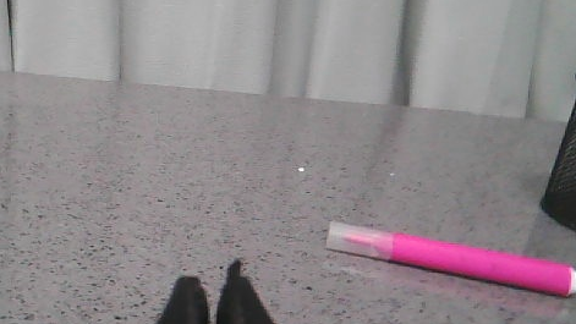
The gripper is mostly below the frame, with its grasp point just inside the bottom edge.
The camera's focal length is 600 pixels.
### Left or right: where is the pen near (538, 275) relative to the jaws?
Right.

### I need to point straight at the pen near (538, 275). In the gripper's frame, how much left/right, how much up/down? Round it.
Move the gripper 17 cm right and 10 cm down.

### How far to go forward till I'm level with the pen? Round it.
About 18 cm along the axis.

